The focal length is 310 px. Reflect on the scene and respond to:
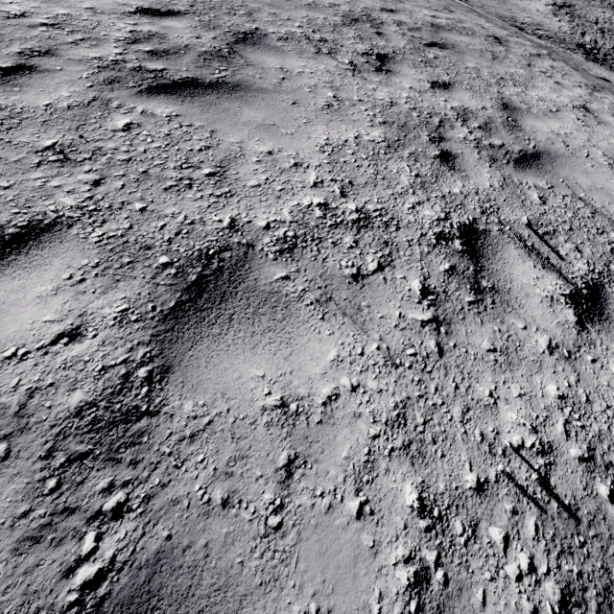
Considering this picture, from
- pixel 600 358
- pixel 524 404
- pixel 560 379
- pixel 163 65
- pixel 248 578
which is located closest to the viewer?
pixel 248 578

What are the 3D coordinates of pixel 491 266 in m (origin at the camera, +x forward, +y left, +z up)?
(2.51, -1.51, 0.33)

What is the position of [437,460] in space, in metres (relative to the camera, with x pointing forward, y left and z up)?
(1.54, -0.66, -0.77)

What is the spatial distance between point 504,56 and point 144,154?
873 cm

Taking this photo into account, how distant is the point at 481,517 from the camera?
144cm

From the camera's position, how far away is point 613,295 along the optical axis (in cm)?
264

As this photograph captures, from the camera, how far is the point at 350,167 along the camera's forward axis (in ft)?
9.52

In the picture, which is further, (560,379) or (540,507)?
(560,379)

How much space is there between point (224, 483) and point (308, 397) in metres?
0.53

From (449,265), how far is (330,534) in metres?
1.98

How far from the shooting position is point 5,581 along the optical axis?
3.34 feet

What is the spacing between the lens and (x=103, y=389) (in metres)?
1.40

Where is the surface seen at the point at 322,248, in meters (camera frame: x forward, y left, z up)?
(2.21, -0.11, 0.42)

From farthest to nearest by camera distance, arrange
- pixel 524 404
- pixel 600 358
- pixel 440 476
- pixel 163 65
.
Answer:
pixel 163 65 → pixel 600 358 → pixel 524 404 → pixel 440 476

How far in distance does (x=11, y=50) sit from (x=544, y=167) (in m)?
5.77

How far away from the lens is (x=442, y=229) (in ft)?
8.69

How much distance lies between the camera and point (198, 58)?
3.46 m

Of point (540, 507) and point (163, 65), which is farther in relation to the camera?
point (163, 65)

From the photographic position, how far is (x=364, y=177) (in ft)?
9.37

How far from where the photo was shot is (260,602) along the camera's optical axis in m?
1.12

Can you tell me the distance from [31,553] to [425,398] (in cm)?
178

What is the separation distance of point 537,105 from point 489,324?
5.53 meters

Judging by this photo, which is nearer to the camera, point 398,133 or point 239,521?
point 239,521
